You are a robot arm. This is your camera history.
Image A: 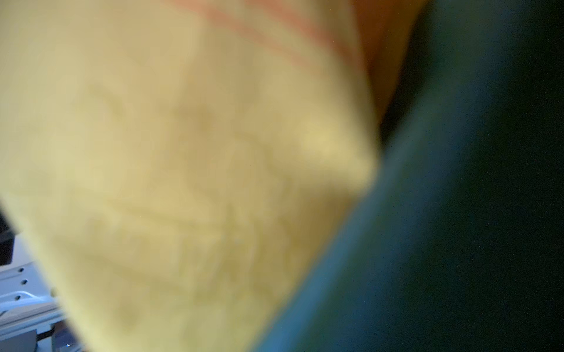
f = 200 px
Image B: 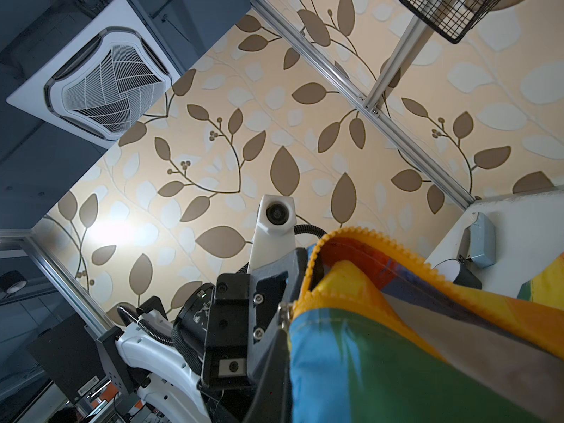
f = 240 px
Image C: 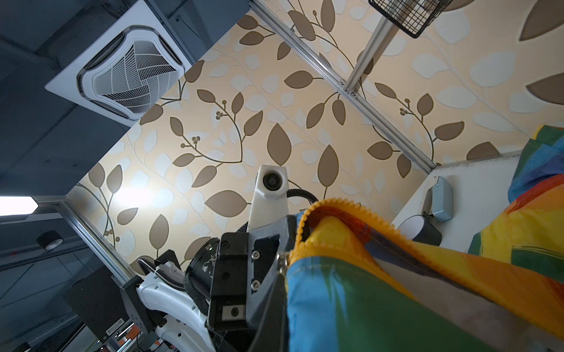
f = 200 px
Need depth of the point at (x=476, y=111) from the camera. 47.9 centimeters
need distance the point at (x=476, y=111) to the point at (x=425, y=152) 25.7 centimeters
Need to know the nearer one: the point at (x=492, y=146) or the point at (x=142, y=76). the point at (x=492, y=146)
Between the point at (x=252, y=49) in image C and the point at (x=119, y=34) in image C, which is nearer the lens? the point at (x=252, y=49) in image C
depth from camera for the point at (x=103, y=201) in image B 78.0 centimeters
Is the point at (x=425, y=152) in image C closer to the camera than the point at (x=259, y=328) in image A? no
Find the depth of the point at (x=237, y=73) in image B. 79.8 centimeters
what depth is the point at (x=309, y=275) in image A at 7.3 centimeters
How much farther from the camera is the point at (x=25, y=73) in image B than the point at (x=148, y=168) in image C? 81.8 centimeters
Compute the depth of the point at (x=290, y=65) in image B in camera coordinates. 79.5 centimeters
